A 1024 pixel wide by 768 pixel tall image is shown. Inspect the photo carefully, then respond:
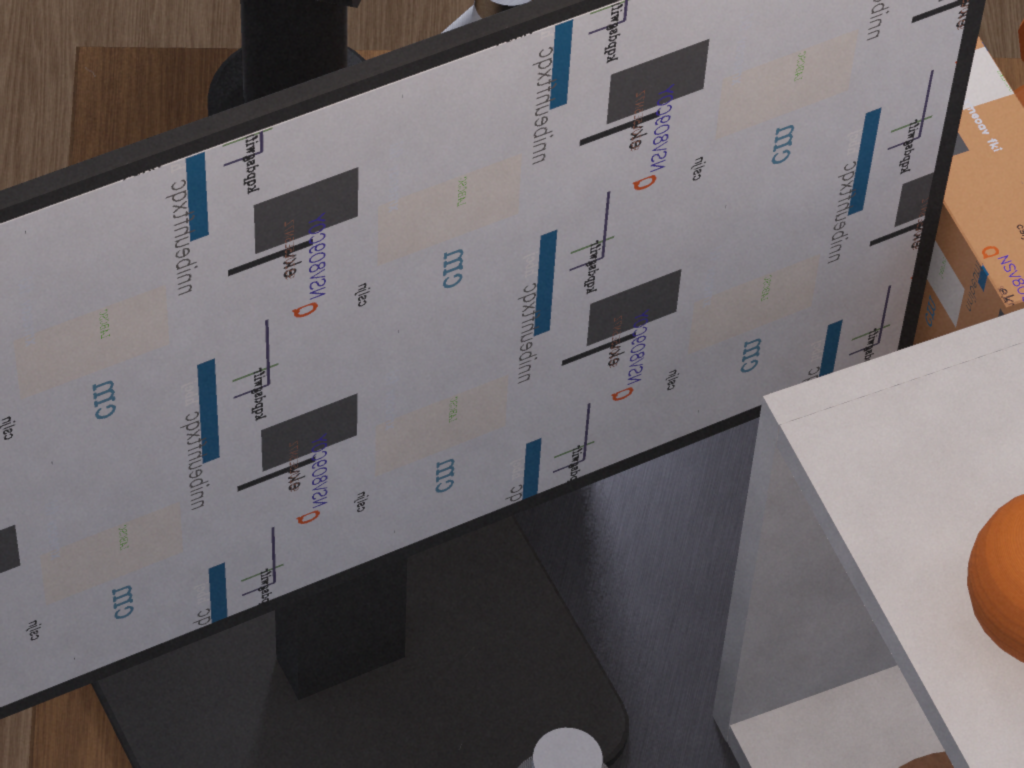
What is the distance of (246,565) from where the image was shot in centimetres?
164.4

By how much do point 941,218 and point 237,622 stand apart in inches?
14.13

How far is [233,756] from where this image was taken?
1763 millimetres

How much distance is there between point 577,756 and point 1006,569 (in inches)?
10.11

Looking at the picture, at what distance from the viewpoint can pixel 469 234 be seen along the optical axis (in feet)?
5.001

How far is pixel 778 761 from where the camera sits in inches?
69.52

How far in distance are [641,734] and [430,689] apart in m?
0.101

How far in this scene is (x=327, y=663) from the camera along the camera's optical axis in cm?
176.7

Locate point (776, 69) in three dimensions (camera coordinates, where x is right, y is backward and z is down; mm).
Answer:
(106, -1535, -126)

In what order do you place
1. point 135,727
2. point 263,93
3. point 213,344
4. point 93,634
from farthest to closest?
1. point 263,93
2. point 135,727
3. point 93,634
4. point 213,344

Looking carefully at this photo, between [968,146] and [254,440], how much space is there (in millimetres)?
361

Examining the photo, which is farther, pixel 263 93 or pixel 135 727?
pixel 263 93

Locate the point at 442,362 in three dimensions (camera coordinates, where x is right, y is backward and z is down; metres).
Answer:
(-0.029, -1.590, -0.009)

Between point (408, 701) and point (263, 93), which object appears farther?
point (263, 93)

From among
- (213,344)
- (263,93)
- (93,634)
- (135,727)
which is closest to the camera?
(213,344)

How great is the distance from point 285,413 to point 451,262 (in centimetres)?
9.7

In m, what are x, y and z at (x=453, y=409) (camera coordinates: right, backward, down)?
(-0.025, -1.623, 0.011)

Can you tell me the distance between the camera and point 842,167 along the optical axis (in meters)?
1.617

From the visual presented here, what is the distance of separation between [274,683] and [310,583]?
119 millimetres

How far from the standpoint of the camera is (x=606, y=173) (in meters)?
1.536

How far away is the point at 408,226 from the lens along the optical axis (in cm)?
150.0

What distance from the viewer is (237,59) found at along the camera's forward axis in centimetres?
196.8

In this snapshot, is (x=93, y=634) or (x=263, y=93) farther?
(x=263, y=93)
